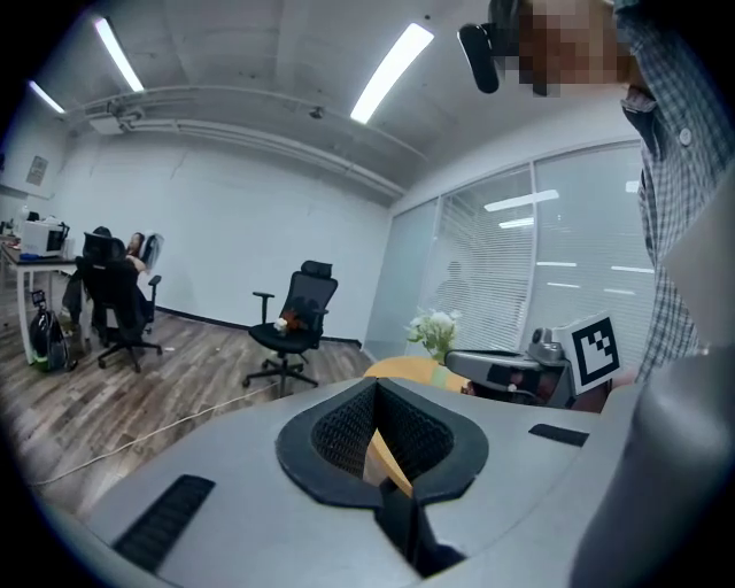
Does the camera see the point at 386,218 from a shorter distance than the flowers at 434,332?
No.
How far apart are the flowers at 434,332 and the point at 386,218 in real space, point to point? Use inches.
Close to 110 inches.
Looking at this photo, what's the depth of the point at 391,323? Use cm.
It's about 230 centimetres away.
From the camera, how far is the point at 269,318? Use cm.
Close to 239 centimetres.
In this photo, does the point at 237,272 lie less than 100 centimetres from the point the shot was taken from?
No.
